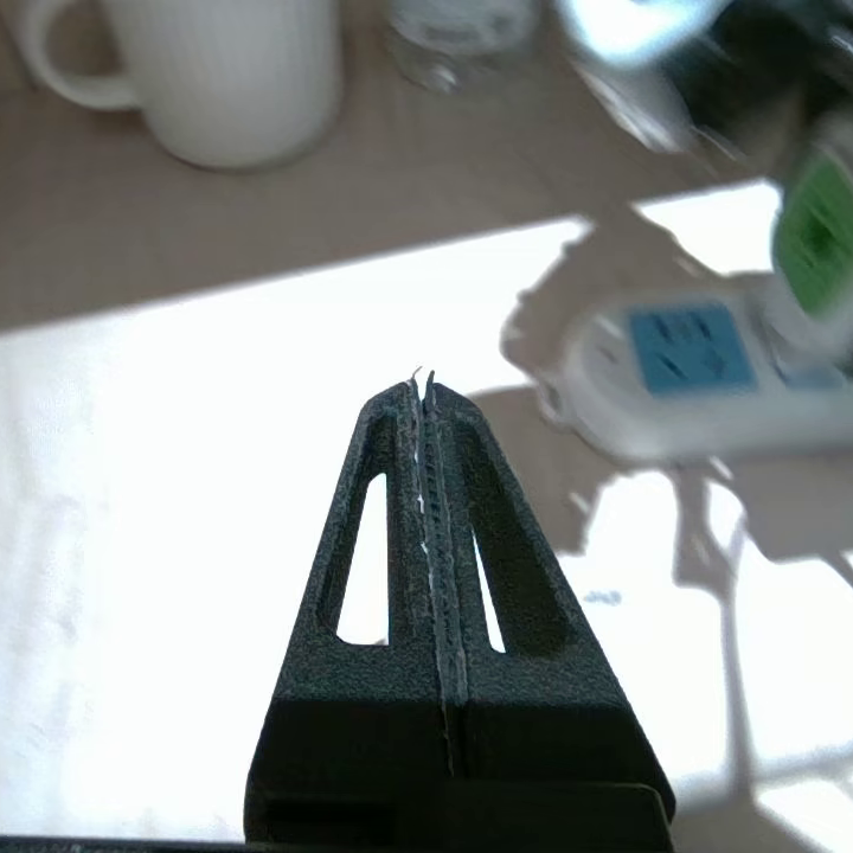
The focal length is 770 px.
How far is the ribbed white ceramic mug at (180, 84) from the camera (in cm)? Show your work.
Actual size ≈ 13.1 cm
Edge pixels: (46, 84), (341, 84)
Apparent size = 341 - 46 = 295 px
Depth = focal length * actual size / apparent size = 770 * 13.1 / 295 = 34.2 cm
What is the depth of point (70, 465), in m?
0.292
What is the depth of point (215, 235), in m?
0.343
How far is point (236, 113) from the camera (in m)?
0.337
